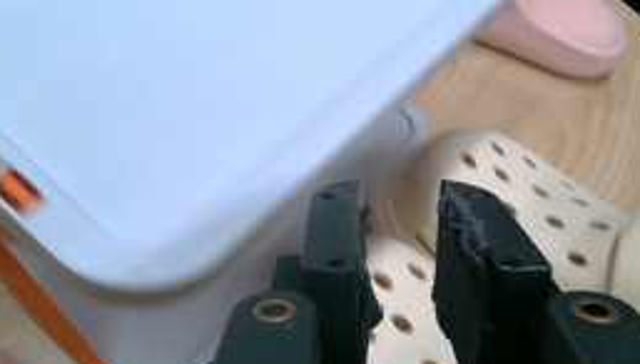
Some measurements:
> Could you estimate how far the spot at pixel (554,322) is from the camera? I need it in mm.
70 millimetres
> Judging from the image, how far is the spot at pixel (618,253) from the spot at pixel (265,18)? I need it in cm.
19.8 centimetres
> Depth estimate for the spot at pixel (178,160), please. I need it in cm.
11.3 centimetres
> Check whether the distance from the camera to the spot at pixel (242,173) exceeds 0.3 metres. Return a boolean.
false
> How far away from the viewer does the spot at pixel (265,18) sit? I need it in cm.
14.0 centimetres
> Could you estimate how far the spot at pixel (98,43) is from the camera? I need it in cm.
12.3 centimetres
